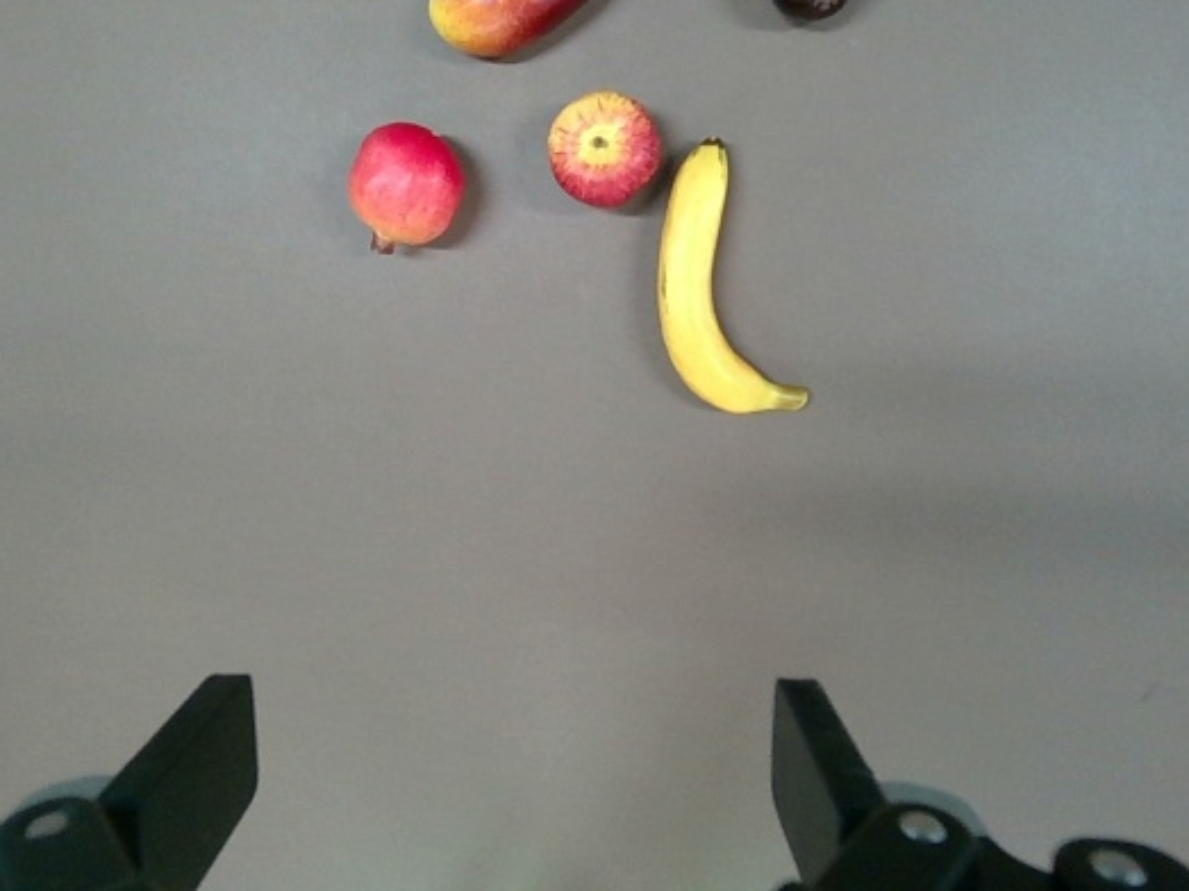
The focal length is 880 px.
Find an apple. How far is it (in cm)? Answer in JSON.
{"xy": [603, 144], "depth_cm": 55.1}
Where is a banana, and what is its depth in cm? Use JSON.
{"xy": [714, 371], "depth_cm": 59.4}
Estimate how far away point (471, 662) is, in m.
0.689
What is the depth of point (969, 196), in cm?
58.9
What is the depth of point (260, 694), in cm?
71.6
